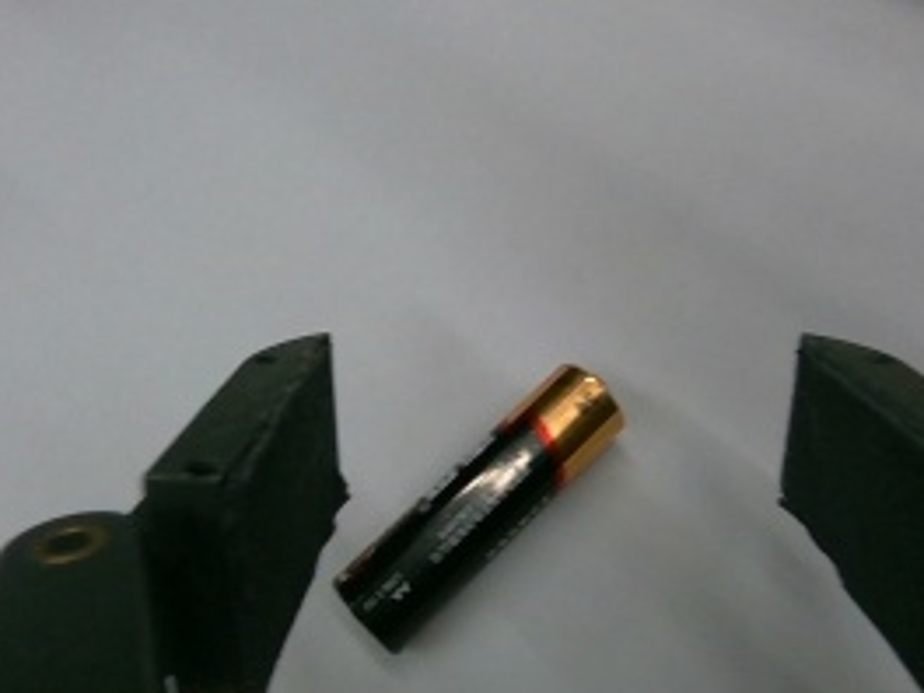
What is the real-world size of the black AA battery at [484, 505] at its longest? about 4.9 cm
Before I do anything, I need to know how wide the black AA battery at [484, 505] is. about 1.2 cm
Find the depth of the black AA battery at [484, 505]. about 10.9 cm
